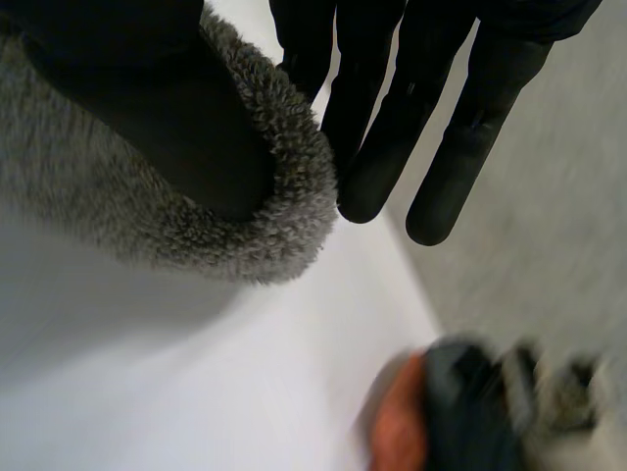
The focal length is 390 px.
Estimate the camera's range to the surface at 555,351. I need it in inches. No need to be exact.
23 inches
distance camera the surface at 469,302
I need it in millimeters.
623 millimeters
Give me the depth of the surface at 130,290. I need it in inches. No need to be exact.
7 inches
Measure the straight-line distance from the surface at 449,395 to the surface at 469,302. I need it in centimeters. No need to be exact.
36 centimeters
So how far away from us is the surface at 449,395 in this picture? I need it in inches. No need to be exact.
12 inches
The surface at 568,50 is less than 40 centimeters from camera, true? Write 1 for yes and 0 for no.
0
